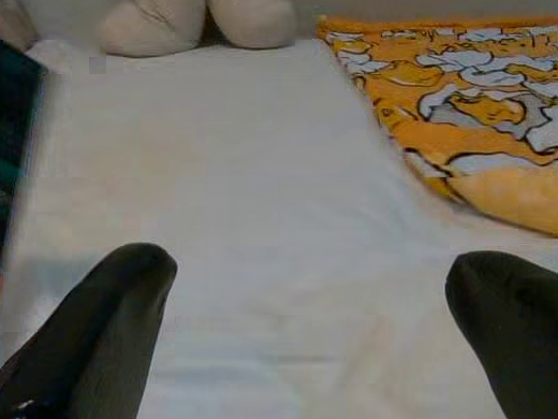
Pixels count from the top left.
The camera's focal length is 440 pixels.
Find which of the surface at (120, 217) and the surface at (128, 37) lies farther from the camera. the surface at (128, 37)
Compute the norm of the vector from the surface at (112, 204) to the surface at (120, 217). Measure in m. 0.032 m
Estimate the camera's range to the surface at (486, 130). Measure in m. 0.554 m
